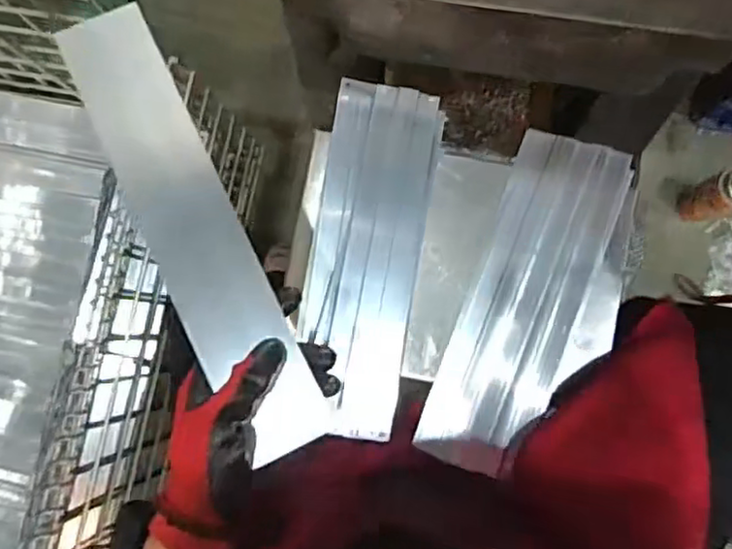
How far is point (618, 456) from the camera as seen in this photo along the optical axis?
1.790 ft

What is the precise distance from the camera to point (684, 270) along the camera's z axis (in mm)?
1193

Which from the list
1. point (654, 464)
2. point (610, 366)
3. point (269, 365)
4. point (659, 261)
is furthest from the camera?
point (659, 261)

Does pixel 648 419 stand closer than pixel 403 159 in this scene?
Yes

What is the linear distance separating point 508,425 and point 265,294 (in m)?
0.289

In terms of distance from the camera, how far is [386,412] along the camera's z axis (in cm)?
60.6

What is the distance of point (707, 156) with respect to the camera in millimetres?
1138

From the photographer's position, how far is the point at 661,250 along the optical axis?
119.0 centimetres

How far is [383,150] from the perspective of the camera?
62.3 cm

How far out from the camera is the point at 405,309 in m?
0.621

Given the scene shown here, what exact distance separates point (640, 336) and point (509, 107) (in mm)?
605

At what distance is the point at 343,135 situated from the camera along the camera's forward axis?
63.7 centimetres

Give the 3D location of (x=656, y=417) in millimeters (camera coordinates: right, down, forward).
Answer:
(248, 122, 545)

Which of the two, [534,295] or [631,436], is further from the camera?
[534,295]

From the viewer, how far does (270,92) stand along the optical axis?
1171 millimetres

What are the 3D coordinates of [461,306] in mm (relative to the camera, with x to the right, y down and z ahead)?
(94, 32, 633)

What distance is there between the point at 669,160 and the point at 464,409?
754mm

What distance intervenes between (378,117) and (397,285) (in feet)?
0.535

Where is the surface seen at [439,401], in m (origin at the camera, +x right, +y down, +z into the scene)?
(0.071, 0.122, 0.625)

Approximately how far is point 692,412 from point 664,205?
28.30 inches

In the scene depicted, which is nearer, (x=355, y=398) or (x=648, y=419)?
(x=648, y=419)

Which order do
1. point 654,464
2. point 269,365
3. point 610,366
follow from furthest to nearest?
point 610,366
point 654,464
point 269,365

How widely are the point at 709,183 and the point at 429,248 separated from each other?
2.366ft
